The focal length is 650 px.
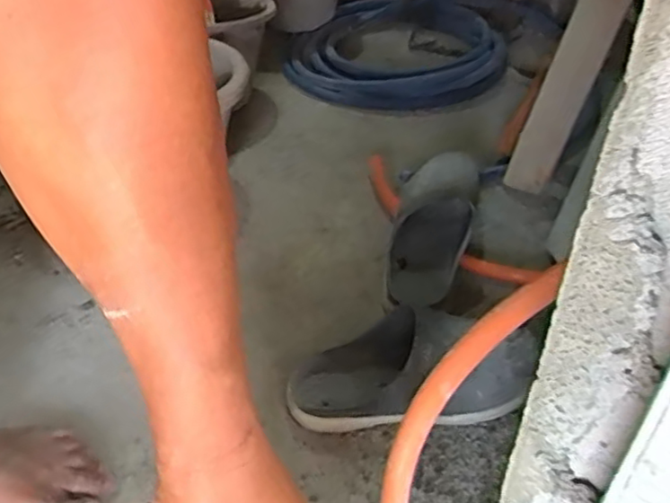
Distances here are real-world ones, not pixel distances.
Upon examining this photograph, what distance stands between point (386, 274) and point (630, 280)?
20.06 inches

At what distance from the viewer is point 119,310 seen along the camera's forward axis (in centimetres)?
25.5

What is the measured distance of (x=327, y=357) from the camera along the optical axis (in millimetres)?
681

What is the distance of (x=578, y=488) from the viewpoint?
1.125 ft

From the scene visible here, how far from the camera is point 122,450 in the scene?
2.055 feet

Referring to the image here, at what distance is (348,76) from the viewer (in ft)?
3.974

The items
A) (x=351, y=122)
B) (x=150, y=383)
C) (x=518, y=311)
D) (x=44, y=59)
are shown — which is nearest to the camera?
(x=44, y=59)

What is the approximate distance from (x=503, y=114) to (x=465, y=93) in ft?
0.380

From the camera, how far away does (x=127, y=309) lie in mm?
253

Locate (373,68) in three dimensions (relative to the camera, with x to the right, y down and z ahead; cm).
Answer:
(7.2, -34.3, 120.3)

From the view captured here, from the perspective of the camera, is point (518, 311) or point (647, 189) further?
point (518, 311)

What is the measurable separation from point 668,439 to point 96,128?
9.54 inches

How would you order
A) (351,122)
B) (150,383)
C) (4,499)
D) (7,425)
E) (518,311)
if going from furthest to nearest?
(351,122) → (7,425) → (4,499) → (518,311) → (150,383)

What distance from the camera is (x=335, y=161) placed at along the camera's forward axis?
39.71 inches

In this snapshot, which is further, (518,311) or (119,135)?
(518,311)

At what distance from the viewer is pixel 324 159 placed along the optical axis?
102.5cm

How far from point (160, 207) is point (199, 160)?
0.075 feet

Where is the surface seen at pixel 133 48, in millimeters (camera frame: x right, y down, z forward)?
(-65, -65, 209)

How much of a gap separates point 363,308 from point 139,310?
0.484m

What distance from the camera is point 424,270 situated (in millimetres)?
742

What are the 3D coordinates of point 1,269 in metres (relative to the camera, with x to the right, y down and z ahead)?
(-0.403, 0.021, 0.791)

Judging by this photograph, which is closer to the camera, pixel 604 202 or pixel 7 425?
pixel 604 202

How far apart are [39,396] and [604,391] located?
57.6cm
